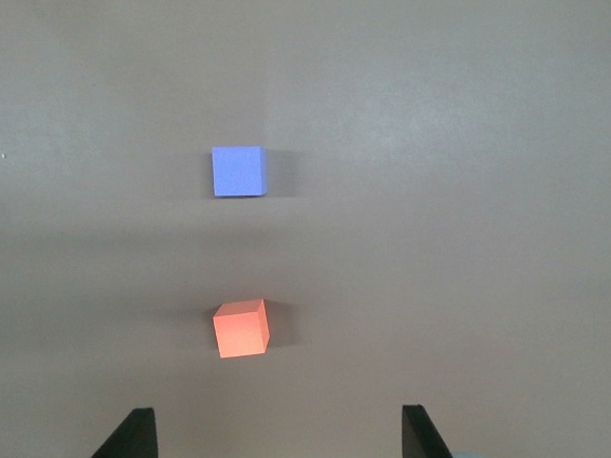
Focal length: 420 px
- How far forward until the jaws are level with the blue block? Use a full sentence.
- Depth-wise, along the approach, the blue block lies in front of the fingers by 37.4 cm.
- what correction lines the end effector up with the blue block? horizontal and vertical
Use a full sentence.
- Before approaching the blue block, the arm must first move 6.8 cm left and 12.4 cm up.
